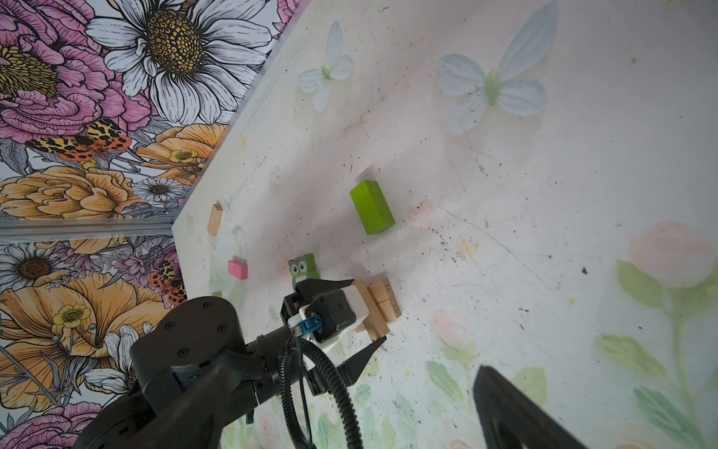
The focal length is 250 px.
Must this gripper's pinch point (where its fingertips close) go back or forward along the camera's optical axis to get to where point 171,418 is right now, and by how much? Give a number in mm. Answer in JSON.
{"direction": "back", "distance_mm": 26}

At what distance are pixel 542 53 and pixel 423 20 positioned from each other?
0.132 metres

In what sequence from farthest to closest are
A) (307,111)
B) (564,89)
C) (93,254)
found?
1. (93,254)
2. (307,111)
3. (564,89)

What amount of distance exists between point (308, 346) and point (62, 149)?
67.8 centimetres

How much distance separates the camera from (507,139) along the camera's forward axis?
0.806ft

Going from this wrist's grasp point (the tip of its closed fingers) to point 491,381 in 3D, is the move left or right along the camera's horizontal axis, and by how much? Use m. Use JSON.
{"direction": "right", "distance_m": 0.047}

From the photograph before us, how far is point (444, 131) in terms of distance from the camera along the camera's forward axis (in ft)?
0.924

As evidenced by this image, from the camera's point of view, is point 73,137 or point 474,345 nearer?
point 474,345

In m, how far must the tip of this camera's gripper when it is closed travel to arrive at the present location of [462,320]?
0.231

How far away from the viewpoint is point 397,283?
33.2 cm

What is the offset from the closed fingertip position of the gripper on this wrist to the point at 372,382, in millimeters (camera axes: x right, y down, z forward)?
(31, 150, 277)

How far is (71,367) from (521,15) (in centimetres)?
107.2

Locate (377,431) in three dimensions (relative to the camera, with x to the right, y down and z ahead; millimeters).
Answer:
(37, 268, 372)

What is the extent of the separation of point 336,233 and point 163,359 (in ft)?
0.845

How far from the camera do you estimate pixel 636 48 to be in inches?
7.54

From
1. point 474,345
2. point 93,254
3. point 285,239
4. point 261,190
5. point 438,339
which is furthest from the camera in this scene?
point 93,254

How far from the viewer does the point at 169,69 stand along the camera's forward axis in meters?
0.446

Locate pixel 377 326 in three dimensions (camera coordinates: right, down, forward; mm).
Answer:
(32, 104, 316)

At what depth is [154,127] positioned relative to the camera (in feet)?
1.767

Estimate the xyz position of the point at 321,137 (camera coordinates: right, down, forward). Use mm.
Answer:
(-50, -149, 399)

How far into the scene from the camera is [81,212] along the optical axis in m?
0.698

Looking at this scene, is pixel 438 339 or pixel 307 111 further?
pixel 307 111

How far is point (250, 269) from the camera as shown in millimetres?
557

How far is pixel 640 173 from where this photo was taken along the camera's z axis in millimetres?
195

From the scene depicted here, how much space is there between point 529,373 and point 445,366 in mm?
84

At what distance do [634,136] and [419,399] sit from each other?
327mm

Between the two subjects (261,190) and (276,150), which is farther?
(261,190)
